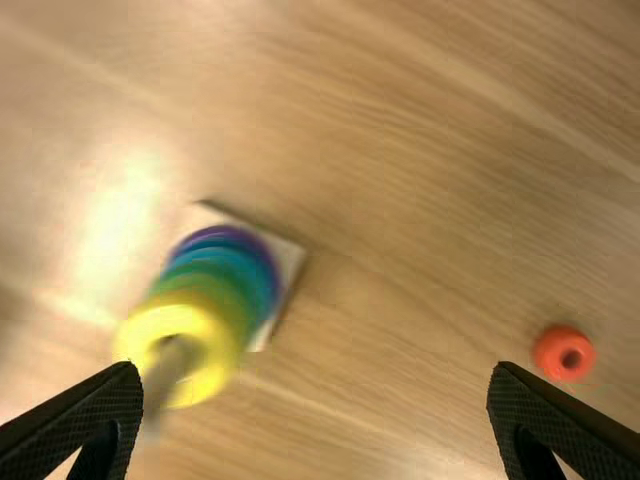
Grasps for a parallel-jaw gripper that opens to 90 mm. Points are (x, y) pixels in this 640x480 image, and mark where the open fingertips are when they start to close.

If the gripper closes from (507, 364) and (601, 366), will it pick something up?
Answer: Yes

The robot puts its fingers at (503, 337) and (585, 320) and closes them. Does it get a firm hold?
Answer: No

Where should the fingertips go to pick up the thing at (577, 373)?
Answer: [[532, 381], [582, 317]]

